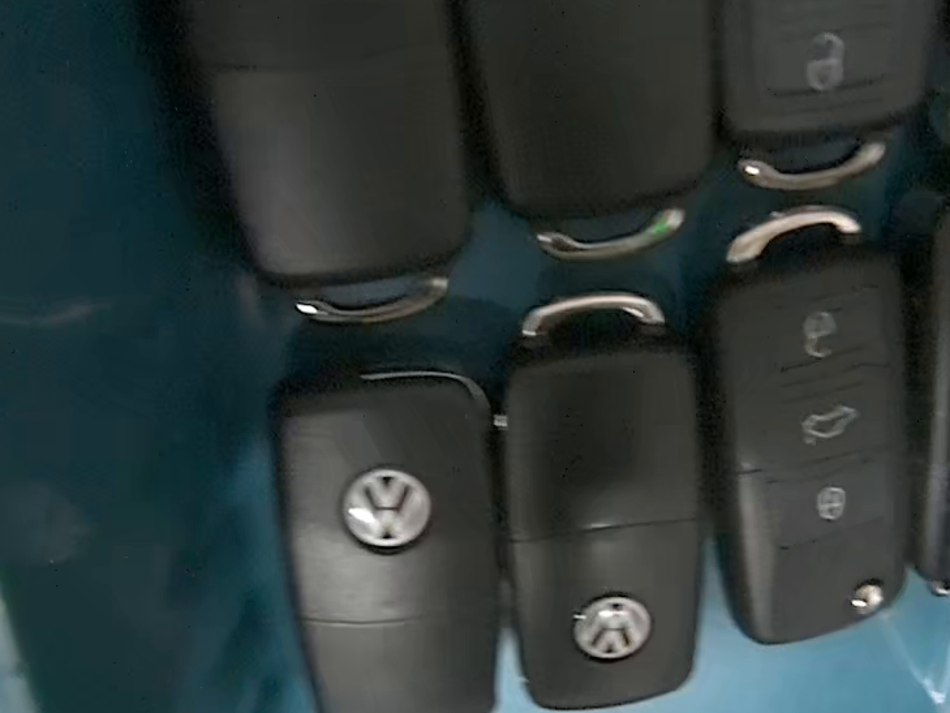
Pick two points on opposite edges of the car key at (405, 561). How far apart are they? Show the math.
Real span: about 3.1 cm
Edges: (288, 569), (497, 556)
Span in the image = sqrt((497 - 288)^2 + (569 - 556)^2) = 209 px
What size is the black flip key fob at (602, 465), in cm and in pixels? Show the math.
Real span: about 6.6 cm
Edges: (595, 295), (612, 704)
Span in the image = sqrt((612 - 595)^2 + (704 - 295)^2) = 409 px
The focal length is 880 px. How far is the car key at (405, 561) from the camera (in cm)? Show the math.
Depth = focal length * real span / span in the image = 880 * 3.1 / 209 = 13.1 cm
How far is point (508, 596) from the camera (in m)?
0.14
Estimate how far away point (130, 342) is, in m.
0.10
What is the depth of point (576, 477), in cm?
13.3
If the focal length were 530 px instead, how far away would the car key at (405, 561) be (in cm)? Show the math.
Depth = focal length * real span / span in the image = 530 * 3.1 / 209 = 7.9 cm
